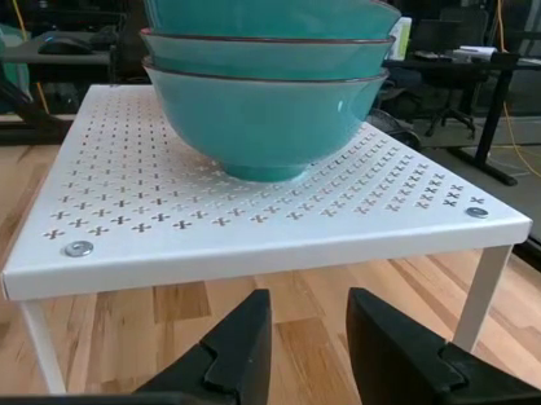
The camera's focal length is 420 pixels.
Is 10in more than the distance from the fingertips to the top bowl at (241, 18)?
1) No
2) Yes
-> 2
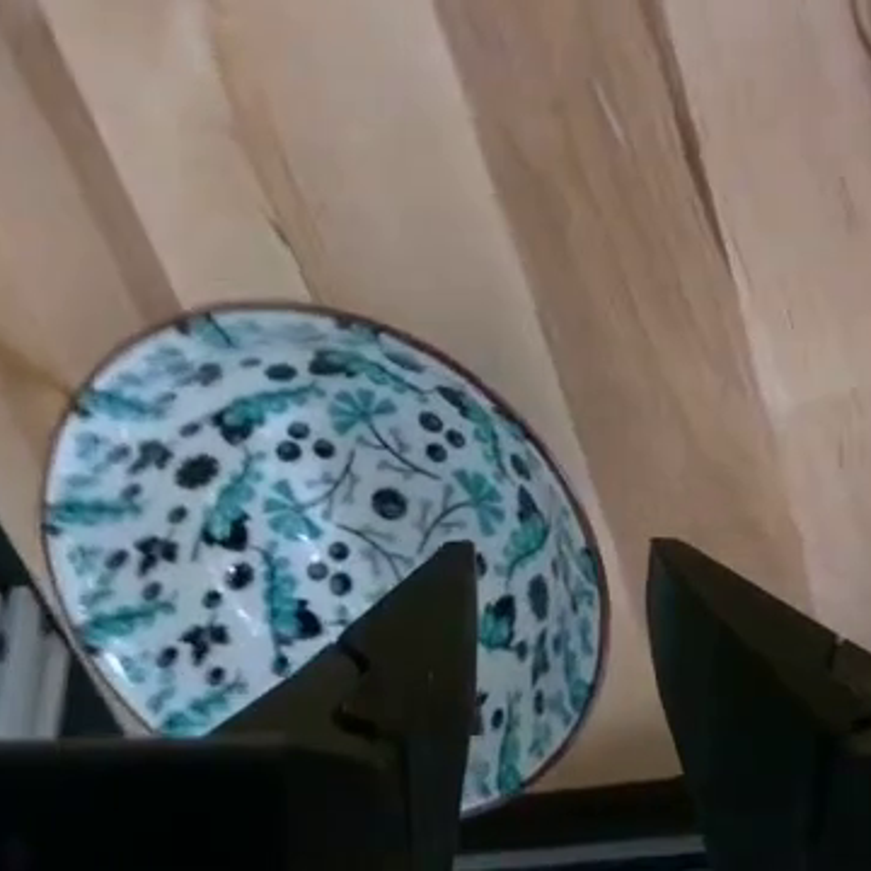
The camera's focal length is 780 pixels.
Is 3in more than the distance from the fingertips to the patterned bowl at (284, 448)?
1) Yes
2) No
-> 2
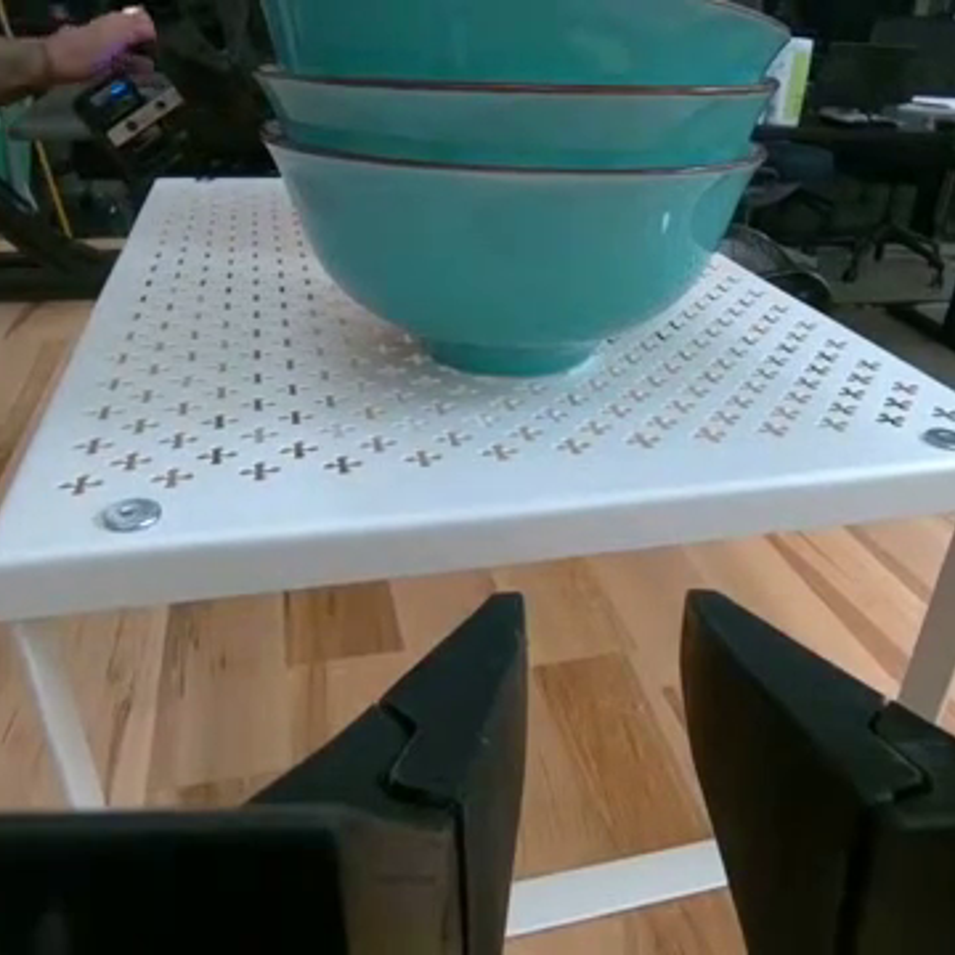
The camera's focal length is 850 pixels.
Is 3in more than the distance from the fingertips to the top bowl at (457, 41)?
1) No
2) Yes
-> 1
